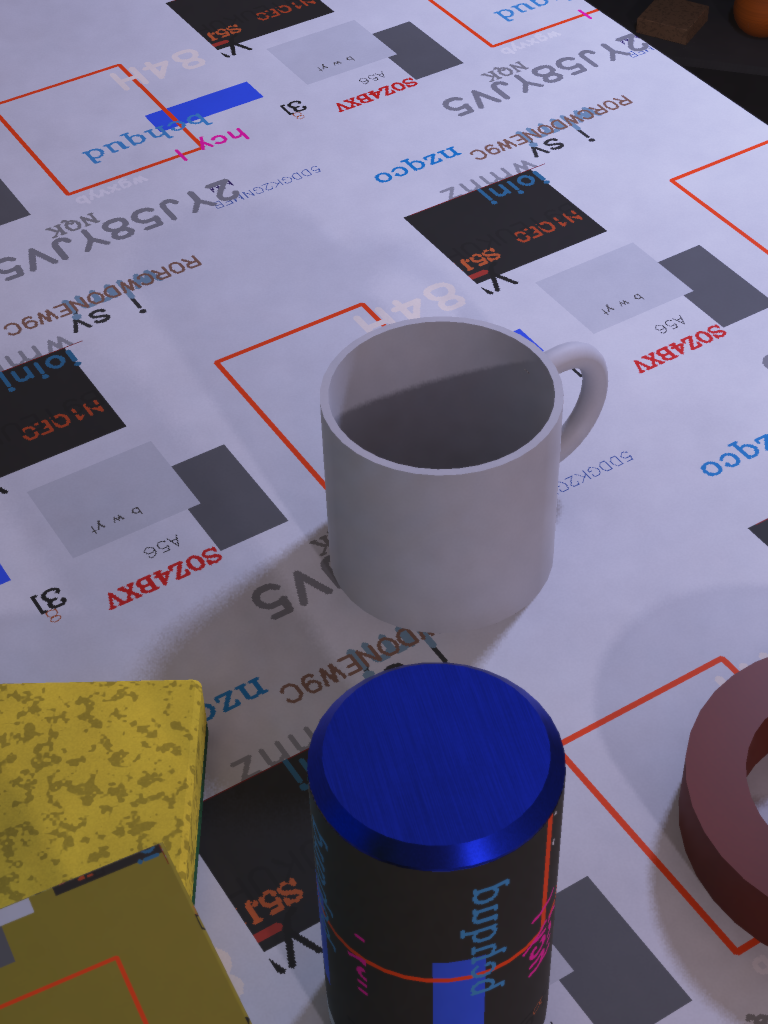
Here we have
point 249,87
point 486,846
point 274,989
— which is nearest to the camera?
point 486,846

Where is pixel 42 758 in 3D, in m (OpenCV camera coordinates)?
(-0.110, 0.079, 0.570)

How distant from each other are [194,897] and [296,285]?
12.68 inches

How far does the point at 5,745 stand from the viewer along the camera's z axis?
574 mm

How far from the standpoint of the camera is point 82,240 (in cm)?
81.9

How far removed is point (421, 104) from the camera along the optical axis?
89.6 cm

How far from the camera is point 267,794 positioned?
1.938 ft

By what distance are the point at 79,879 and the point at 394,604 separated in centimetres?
27.7

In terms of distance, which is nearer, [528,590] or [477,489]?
[477,489]

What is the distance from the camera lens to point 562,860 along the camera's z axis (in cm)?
56.9

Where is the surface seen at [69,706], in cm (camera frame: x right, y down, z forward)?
(-10.4, 6.4, 58.5)

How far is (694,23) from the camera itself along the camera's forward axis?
2.08m

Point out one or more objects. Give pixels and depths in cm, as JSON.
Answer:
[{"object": "can", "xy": [436, 847], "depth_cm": 42.8}]

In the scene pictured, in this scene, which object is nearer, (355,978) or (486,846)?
(486,846)

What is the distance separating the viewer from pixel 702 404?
2.384ft

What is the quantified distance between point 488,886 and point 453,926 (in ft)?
0.06

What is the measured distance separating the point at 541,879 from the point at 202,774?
170mm

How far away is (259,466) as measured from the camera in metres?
0.71
